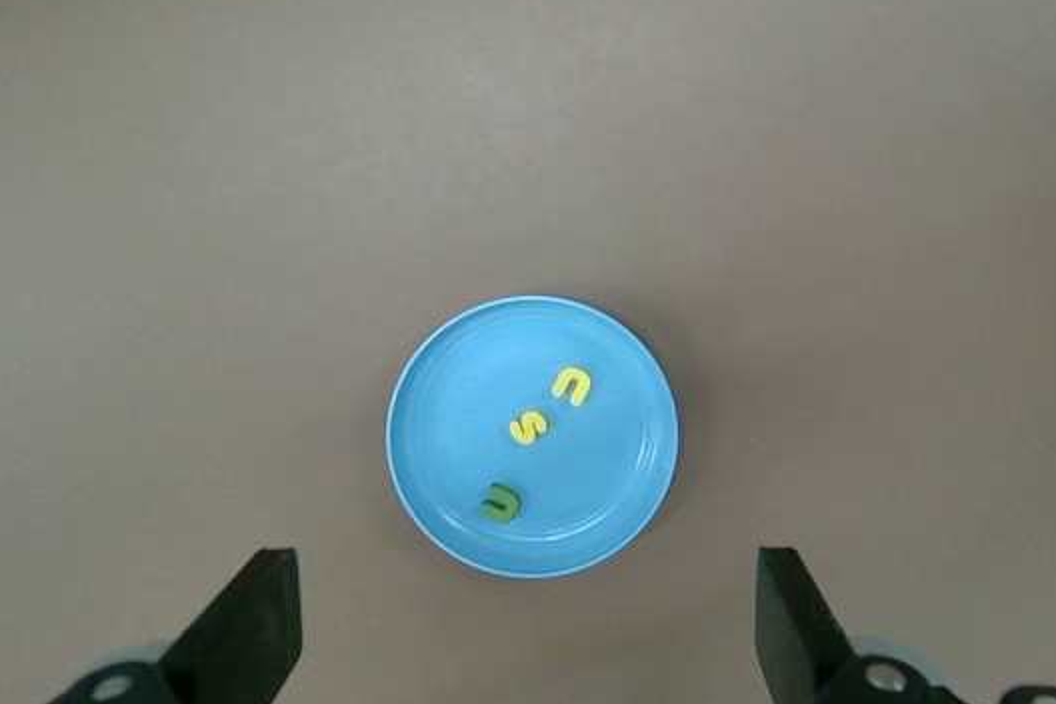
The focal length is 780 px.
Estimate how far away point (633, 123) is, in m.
0.530
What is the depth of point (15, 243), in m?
0.523
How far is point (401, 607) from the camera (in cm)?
56.1
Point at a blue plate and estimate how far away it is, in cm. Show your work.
Pixel: (589, 481)
Opposite edges: (389, 437), (677, 437)
Size in the image = 677 − 389 = 288 px
True size ≈ 19.7 cm
Depth = focal length × true size / size in the image = 780 × 19.7 / 288 = 53.4 cm
